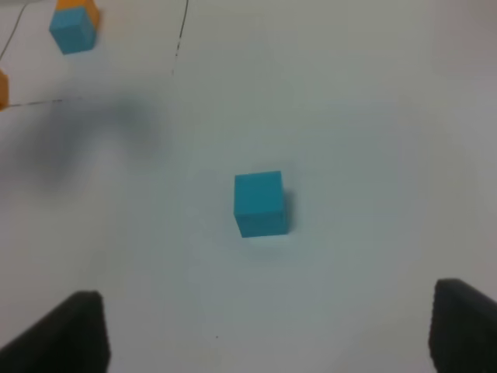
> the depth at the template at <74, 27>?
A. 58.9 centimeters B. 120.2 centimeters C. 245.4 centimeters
A.
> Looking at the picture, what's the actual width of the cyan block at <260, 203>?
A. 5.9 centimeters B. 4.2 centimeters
B.
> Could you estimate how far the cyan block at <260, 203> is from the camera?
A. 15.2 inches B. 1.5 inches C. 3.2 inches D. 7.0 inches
A.
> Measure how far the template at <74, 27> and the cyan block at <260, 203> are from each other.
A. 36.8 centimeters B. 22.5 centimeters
A.
